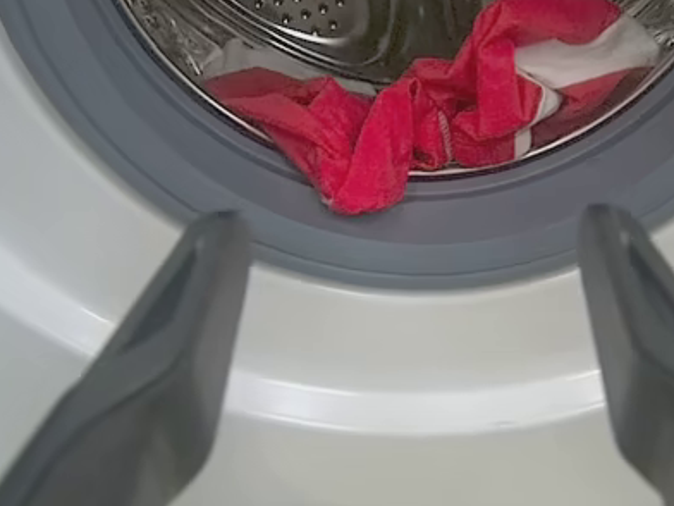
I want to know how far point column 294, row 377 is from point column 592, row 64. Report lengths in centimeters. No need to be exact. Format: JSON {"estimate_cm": 21}
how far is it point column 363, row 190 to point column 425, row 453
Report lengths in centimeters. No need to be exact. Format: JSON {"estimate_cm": 14}
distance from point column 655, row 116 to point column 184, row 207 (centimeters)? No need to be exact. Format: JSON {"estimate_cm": 21}
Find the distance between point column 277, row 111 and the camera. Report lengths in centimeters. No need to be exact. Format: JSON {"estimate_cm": 41}
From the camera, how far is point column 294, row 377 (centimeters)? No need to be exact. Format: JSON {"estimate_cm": 42}
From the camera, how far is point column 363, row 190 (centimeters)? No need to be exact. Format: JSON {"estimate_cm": 39}
